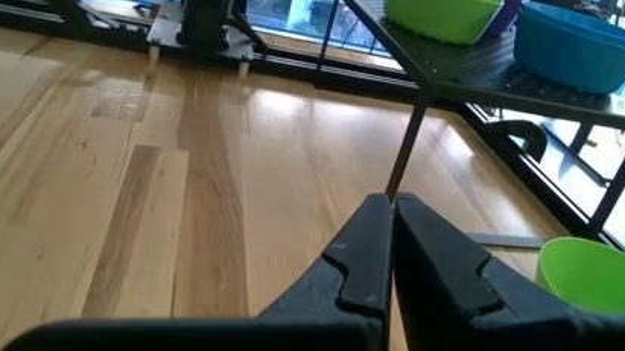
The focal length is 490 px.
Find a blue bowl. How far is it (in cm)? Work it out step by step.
Position in the image: (584, 58)
Opposite edges: (570, 86), (586, 27)
Size in the image = √((586 − 570)² + (86 − 27)²) = 61 px
Real size ≈ 5.2 cm
Depth = focal length × real size / size in the image = 490 × 5.2 / 61 = 41.8 cm
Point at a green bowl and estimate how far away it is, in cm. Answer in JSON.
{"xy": [446, 11], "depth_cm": 43.9}
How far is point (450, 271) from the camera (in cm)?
6.8
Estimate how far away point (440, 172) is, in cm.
53.2
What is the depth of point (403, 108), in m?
0.683
